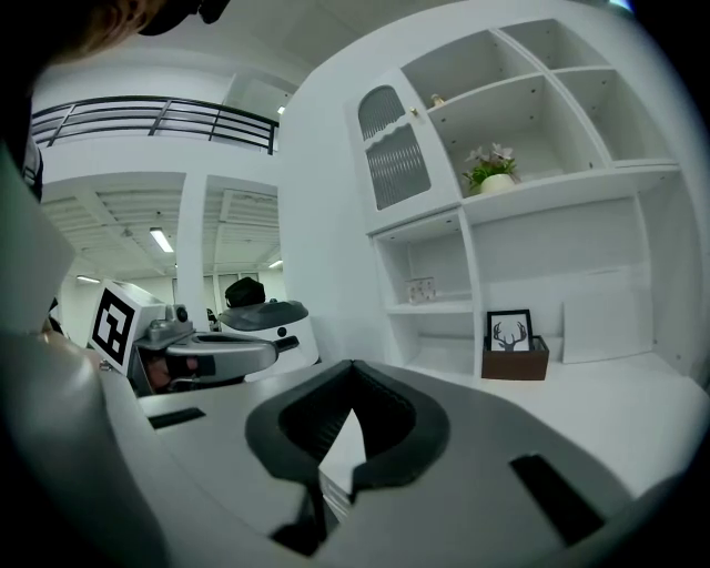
Prompt: What's the camera's distance to pixel [255, 219]?
Response: That's 257.5 cm.

Prompt: depth of pixel [246, 151] relative to pixel [443, 353], how much more
Response: 82.4 cm behind.

Prompt: Report the depth difference of pixel [252, 265] with respect to pixel [439, 216].
Response: Close to 361.8 cm.

Prompt: Where along the depth axis is pixel [396, 316], counting from the camera?
Response: That's 55.9 cm.

Prompt: Need depth of pixel [377, 328] from the camera.
Response: It's about 83.8 cm away.

Prompt: What's the spatial distance between pixel [443, 353] and pixel [439, 216]?
Response: Somewhere around 52.6 cm.

